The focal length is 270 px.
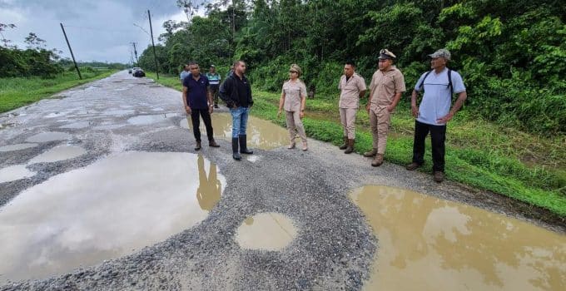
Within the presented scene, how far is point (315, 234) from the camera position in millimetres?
2779

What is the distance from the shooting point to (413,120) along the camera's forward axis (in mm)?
7746

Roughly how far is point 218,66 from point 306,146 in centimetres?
2165

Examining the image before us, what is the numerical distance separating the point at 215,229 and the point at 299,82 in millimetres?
3262

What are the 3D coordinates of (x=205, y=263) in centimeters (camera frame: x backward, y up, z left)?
(-237, -102, 67)

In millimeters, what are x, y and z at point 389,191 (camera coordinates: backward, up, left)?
(-3746, -631, -1461)

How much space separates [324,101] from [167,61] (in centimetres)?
3695

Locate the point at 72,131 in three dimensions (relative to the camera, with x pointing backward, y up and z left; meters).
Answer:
(-6.84, 0.34, 5.24)

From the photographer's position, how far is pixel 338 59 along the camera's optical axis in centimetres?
1446

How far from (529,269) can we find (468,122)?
5.79 m

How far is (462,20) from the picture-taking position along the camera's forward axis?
9203 millimetres

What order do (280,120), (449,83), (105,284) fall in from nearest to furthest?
1. (105,284)
2. (449,83)
3. (280,120)

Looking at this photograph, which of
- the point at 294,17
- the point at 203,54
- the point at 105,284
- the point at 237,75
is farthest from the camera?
the point at 203,54

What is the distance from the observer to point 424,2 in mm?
10328

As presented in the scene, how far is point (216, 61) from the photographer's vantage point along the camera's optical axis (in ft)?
85.0

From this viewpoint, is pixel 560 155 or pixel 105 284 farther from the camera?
pixel 560 155

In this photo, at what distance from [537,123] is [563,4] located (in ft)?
13.0

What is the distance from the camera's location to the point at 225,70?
22.6 meters

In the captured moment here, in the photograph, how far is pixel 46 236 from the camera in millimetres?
2779

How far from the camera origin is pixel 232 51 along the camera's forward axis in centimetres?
2481

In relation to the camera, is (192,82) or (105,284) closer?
(105,284)

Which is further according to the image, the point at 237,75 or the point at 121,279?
the point at 237,75

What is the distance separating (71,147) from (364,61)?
11630 millimetres
